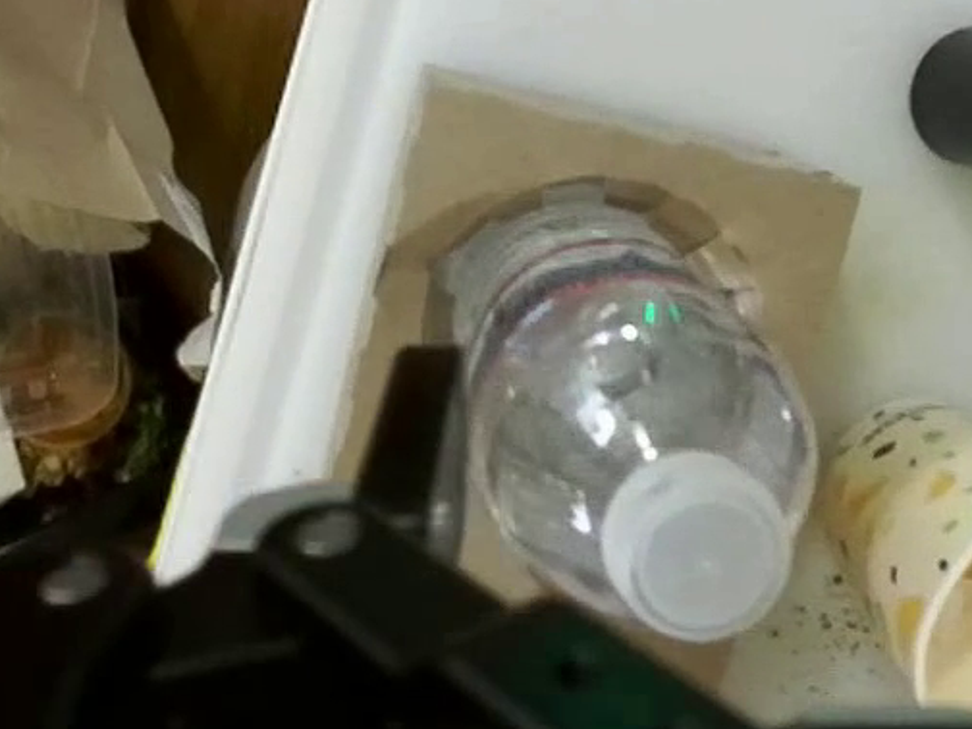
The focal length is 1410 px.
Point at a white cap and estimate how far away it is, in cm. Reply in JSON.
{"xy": [693, 539], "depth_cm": 21.7}
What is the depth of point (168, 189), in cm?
59.4
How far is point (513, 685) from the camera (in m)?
0.090
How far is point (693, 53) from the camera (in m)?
0.407
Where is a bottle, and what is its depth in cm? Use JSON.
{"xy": [643, 452], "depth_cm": 23.6}
